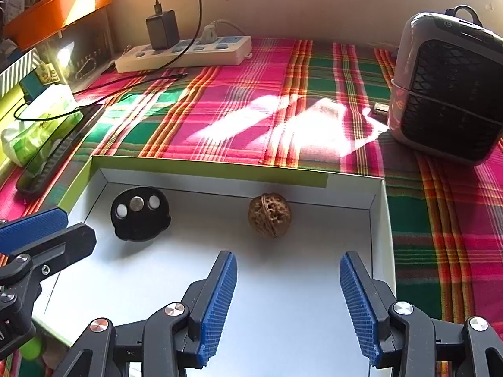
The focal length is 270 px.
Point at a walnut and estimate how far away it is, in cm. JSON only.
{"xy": [269, 215], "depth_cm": 16.6}
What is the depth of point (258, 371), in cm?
12.5
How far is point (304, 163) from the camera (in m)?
0.23
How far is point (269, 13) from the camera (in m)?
0.42
